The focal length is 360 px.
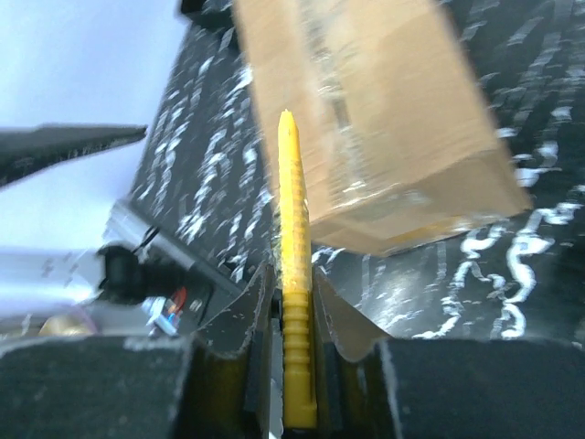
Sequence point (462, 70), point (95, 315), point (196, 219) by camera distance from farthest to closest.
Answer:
point (95, 315) → point (196, 219) → point (462, 70)

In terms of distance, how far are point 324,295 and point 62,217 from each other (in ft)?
2.675

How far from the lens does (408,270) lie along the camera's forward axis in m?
0.379

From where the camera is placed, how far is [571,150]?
305 mm

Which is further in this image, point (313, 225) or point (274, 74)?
point (274, 74)

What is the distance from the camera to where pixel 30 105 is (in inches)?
25.21

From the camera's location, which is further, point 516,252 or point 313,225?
point 516,252

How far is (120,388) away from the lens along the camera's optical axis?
3.1 cm

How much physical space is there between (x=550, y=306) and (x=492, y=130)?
199mm

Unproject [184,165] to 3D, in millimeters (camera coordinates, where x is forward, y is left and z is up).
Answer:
(660, 207, 106)

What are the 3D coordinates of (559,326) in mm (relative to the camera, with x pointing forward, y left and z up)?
(294, -219, -86)

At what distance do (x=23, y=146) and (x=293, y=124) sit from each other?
4.53 inches

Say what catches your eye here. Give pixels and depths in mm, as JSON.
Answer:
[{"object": "yellow utility knife", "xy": [288, 183], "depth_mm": 124}]

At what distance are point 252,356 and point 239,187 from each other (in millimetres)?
510

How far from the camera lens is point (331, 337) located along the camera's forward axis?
0.243 feet

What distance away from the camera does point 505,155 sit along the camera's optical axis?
0.646 feet

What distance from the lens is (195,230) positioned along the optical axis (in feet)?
2.012

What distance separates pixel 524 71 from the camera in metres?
0.336
